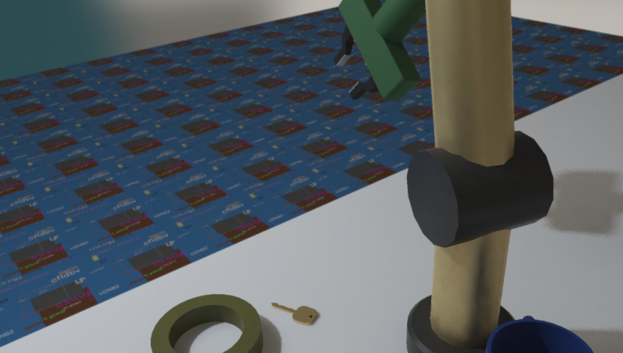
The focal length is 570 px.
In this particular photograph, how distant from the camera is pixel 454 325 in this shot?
51.7cm

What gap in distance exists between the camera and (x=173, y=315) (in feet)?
1.973

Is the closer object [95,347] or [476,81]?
[476,81]

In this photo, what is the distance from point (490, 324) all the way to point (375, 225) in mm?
275

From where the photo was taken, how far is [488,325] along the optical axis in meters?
0.518

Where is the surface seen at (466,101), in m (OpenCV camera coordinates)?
(0.118, -0.057, 0.429)

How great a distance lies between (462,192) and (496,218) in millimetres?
41

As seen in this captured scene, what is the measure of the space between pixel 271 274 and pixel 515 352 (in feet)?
1.024

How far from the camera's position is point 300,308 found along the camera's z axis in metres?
0.630

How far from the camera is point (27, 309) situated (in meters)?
2.034

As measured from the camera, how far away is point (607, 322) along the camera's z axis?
59.2cm

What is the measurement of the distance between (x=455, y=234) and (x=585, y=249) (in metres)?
0.349

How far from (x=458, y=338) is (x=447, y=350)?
14 mm

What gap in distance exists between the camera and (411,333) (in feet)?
1.799

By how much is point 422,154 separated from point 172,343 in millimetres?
328

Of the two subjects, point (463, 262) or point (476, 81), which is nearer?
point (476, 81)

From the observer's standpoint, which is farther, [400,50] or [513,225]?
[400,50]

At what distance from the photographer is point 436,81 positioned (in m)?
0.445

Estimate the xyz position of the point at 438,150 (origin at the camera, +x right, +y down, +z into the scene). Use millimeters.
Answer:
(102, -21, 455)

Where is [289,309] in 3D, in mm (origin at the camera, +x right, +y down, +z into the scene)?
(-24, 148, 630)

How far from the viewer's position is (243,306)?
23.93 inches

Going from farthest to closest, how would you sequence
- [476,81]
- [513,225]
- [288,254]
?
1. [288,254]
2. [513,225]
3. [476,81]

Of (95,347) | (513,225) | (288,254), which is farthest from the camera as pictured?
(288,254)
